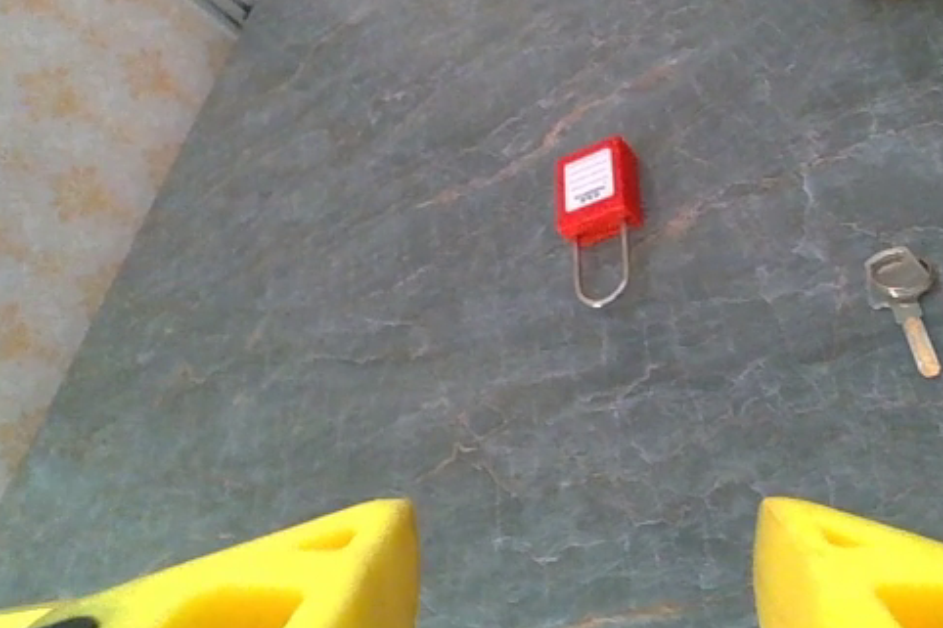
1. Robot self-check: advance 13 cm in gripper direction; still short of the thin metal key? Answer yes or no.
Yes.
2. does the gripper need to shift left to line up with the thin metal key
Answer yes or no.
No.
